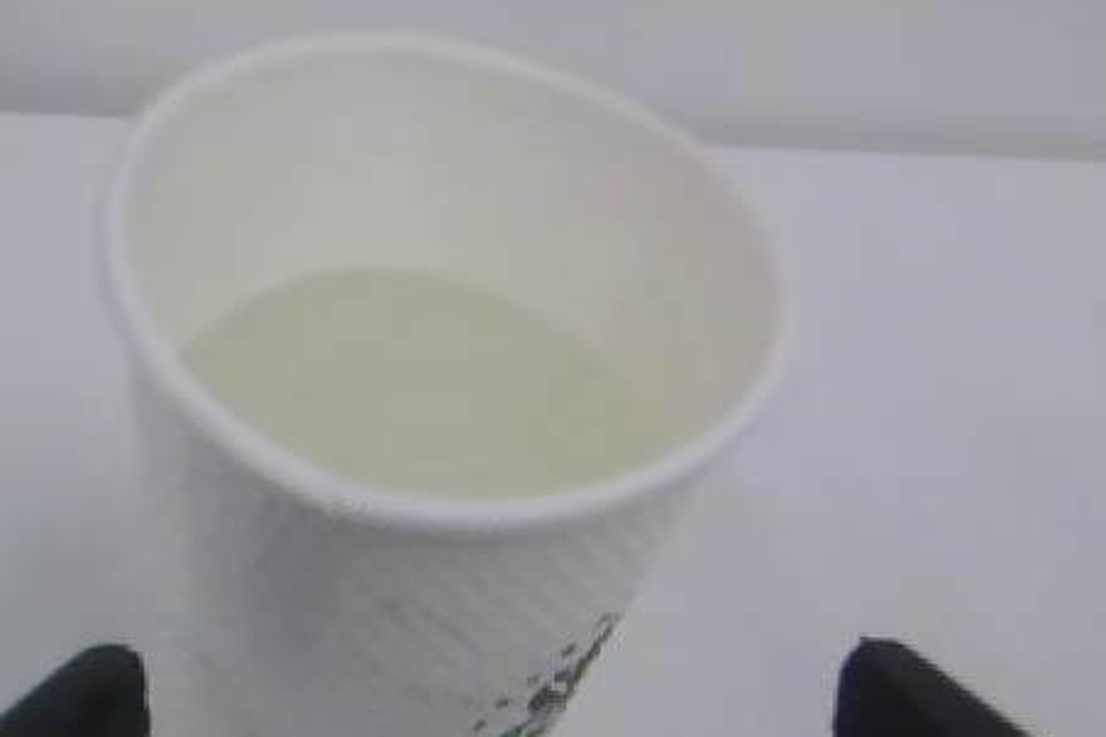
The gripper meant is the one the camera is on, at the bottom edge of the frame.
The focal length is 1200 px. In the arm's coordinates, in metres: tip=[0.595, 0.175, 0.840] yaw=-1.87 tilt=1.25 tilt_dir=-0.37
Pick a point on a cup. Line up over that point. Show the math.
Cup: pixel (423, 533)
Going straight down, the gripper lands at: (491, 732)
Offset right in the image: about -0.013 m
Offset up in the image: about 0.000 m
Image right, in the arm's axes = (cos(yaw), sin(yaw)) = (cos(-1.87), sin(-1.87)) = (-0.295, -0.956)
Image up, in the arm's axes = (-sin(yaw), cos(yaw)) = (0.956, -0.295)
Move = offset right * image right + offset up * image up = -0.013 * (-0.295, -0.956) + 0.000 * (0.956, -0.295) = (0.004, 0.012) m
Goal = tip + move = (0.595, 0.175) + (0.004, 0.012) = (0.599, 0.187) m
Length of the move = sqrt(0.004^2 + 0.012^2) = 0.013 m
Lined up already (within 0.02 m)? 0.013 < 0.02, so yes
